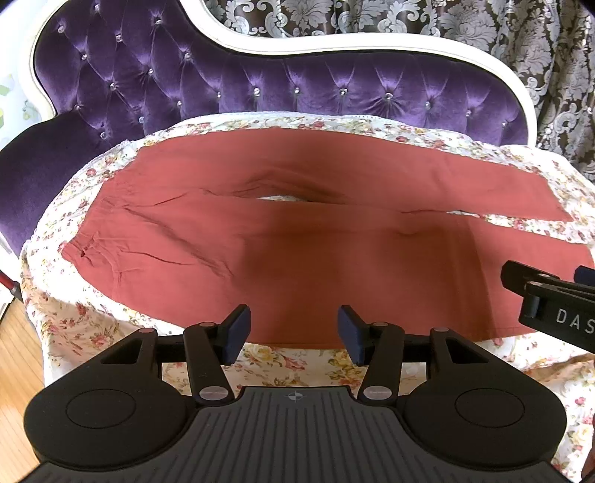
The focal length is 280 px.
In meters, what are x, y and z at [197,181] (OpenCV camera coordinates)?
(-0.144, -0.096, 0.380)

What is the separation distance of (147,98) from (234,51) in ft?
0.81

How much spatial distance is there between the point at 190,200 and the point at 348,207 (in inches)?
8.43

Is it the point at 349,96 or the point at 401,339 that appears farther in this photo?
the point at 349,96

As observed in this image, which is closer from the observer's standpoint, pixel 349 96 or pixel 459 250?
pixel 459 250

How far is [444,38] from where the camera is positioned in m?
0.40

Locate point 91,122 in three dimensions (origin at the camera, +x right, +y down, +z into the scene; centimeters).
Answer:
(-51.8, -31.8, 50.6)

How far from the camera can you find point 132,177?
42.2 centimetres

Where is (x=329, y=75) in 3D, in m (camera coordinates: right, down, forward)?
(0.073, -0.367, 0.507)

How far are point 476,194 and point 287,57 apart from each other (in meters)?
0.48

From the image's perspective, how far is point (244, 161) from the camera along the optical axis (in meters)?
0.40

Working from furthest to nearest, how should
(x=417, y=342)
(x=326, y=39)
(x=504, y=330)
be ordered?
(x=326, y=39), (x=504, y=330), (x=417, y=342)

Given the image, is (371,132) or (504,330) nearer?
(504,330)

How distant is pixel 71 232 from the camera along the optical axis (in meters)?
0.37

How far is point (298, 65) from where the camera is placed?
51.1 cm

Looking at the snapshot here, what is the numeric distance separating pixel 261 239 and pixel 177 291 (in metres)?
0.12

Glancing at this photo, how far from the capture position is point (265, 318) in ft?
0.89

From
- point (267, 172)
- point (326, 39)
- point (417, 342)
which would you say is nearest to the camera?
point (417, 342)

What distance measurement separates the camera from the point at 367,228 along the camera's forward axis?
329 mm

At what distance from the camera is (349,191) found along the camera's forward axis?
1.211 feet

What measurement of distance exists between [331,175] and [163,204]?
9.92 inches

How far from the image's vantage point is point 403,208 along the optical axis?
35.2 centimetres

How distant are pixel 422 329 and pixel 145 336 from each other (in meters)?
0.25
